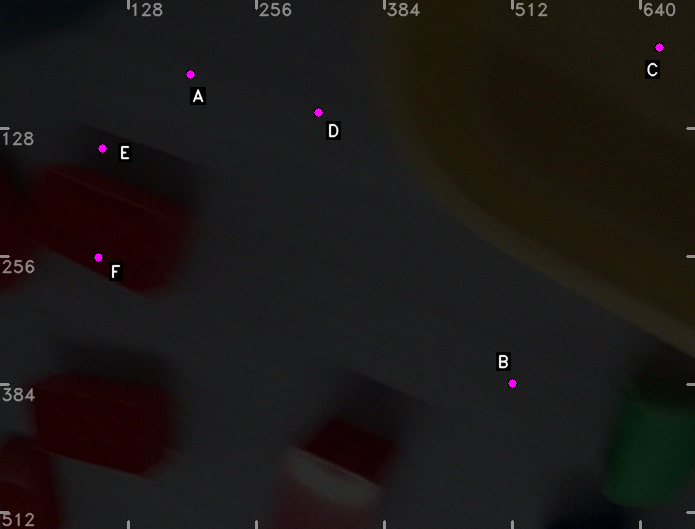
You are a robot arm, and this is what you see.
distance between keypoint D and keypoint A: 5.4 cm.
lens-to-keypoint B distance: 21.8 cm.
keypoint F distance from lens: 23.9 cm.
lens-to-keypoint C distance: 18.6 cm.
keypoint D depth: 22.7 cm.
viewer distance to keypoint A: 24.0 cm.
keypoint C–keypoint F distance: 20.9 cm.
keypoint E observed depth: 25.6 cm.
